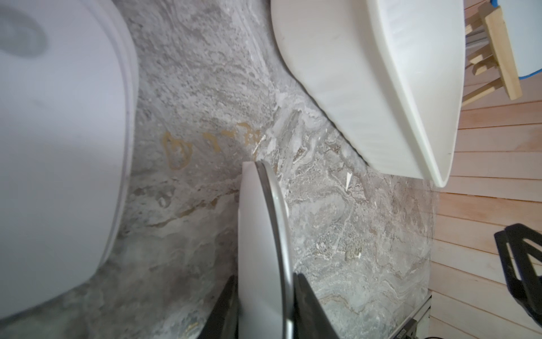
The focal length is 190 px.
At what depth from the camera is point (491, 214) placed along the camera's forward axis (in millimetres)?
517

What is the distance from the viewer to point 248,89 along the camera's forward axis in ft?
0.37

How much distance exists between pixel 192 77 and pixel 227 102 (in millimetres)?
21

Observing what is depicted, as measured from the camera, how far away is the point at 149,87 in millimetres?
82

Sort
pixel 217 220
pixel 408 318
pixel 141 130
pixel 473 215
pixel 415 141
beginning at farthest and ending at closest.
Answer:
pixel 473 215
pixel 408 318
pixel 415 141
pixel 217 220
pixel 141 130

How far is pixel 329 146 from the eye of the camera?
0.17 metres

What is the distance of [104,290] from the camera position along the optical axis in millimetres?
76

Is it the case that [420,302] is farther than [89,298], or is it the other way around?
[420,302]

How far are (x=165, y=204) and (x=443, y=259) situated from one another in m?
0.79

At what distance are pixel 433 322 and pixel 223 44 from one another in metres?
0.85

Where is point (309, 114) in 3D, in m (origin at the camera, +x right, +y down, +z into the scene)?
(0.034, -0.044, 0.152)

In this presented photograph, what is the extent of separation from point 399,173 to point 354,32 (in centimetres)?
15.9

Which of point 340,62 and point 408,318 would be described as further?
point 408,318

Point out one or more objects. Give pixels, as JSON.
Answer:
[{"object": "silver-grey mouse", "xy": [263, 235]}]

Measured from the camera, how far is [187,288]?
0.10 meters

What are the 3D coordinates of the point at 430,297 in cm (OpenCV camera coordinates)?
(50.2, 35.3, 57.8)

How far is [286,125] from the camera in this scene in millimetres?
136

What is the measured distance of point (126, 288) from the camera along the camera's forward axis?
8.1cm
